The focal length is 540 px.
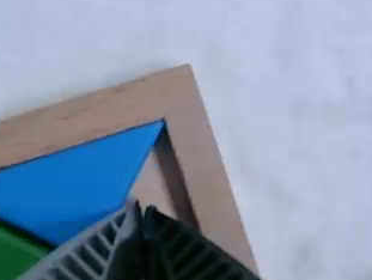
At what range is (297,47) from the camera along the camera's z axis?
0.446 ft

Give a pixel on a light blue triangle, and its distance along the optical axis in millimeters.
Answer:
(60,185), 121 millimeters

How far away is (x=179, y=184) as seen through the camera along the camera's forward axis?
5.07 inches

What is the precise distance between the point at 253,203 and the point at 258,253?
0.039ft

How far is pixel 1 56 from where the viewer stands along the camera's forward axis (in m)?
0.128

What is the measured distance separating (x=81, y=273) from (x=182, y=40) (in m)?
0.061

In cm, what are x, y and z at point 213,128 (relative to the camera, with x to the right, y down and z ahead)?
(0.7, -0.3, 13.2)

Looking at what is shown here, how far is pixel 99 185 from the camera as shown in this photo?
0.122m

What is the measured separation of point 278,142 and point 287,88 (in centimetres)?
1.4

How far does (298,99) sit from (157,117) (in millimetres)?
37

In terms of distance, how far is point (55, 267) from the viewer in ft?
0.331

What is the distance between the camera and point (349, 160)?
0.445 feet

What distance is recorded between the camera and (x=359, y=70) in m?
0.137

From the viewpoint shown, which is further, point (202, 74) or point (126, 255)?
point (202, 74)

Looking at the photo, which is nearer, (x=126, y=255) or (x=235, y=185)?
(x=126, y=255)

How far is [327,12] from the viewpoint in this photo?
0.452 feet

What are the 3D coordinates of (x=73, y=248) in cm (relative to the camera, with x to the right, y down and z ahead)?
(-2.2, 2.1, 10.6)

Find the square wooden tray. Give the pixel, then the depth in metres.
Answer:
(203, 155), 0.126 metres

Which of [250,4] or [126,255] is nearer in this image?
[126,255]
